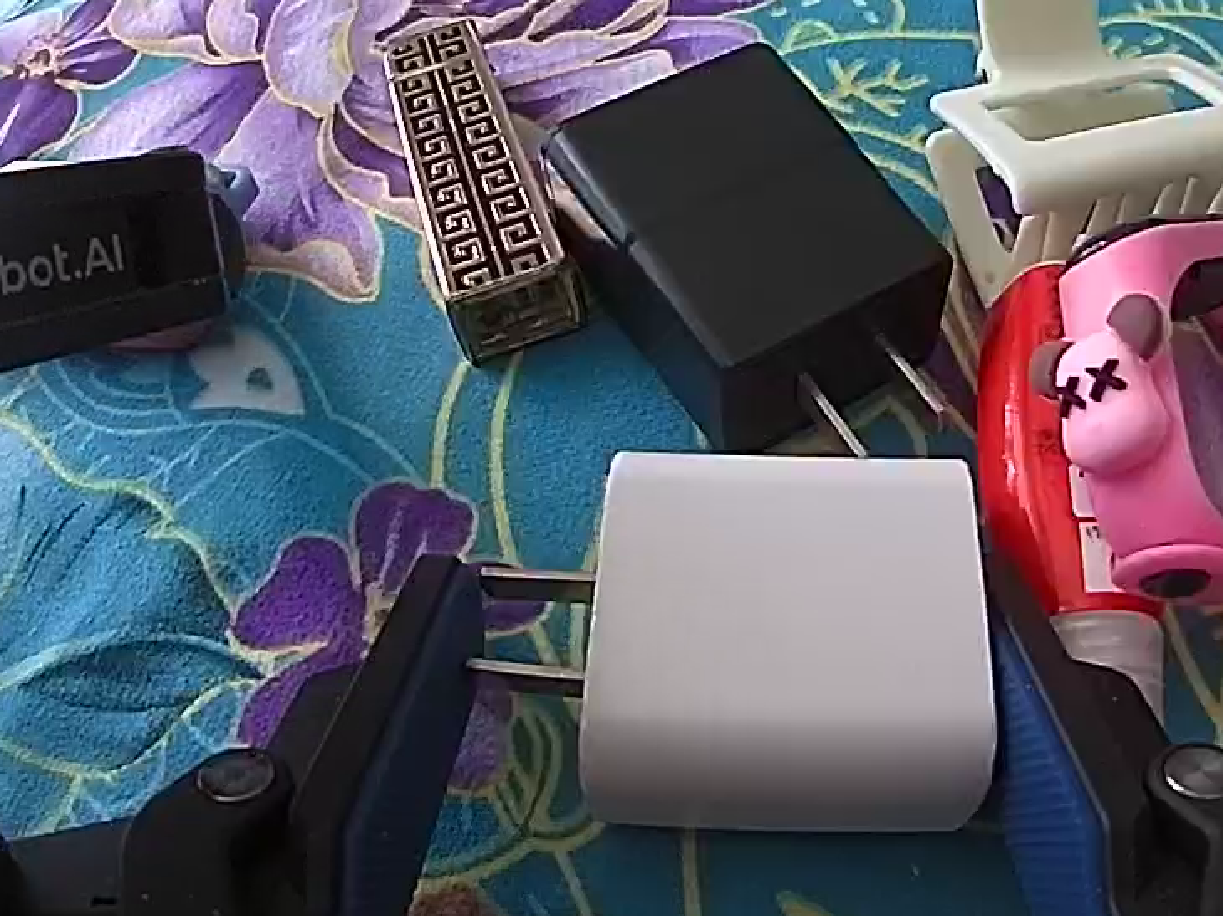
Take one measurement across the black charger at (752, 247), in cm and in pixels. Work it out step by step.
Physical size: about 5.7 cm
Edges: (632, 93), (866, 395)
Apparent size = sqrt((866 - 632)^2 + (395 - 93)^2) = 382 px
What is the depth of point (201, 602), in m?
0.132
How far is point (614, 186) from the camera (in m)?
0.145
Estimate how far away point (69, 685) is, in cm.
12.2
